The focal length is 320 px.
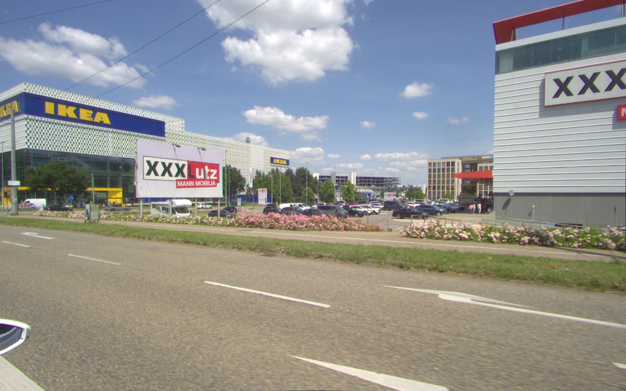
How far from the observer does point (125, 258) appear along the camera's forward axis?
347 inches

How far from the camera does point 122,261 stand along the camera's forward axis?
8317 mm

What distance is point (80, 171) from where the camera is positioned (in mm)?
79051

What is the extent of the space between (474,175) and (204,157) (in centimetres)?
4080

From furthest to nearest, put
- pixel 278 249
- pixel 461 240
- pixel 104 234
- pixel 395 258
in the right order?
1. pixel 104 234
2. pixel 461 240
3. pixel 278 249
4. pixel 395 258

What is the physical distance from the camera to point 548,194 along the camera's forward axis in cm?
4495

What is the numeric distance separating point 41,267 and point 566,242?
1465cm

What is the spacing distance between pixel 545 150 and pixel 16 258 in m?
55.0

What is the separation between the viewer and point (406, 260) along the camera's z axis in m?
7.80

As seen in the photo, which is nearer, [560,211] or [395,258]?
[395,258]

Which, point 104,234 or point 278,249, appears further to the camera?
point 104,234

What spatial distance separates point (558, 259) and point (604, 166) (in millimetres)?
46424

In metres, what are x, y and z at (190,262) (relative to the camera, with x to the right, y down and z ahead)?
(-3.18, 1.52, 8.27)

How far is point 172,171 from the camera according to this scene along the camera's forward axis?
26.2 metres

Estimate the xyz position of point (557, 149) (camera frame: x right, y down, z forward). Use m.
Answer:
(33.68, -6.84, 44.13)

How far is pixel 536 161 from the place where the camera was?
45.5 meters

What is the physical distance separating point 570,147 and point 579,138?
4.71ft

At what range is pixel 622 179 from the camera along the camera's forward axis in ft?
133

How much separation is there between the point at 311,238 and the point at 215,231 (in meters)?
5.27

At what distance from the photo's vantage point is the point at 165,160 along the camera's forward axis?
2565 cm

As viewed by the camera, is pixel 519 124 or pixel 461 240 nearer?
pixel 461 240

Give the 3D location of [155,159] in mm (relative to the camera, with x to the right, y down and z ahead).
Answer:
(-12320, -3147, 25001)

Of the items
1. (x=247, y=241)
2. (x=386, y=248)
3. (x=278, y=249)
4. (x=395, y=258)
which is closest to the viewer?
(x=395, y=258)
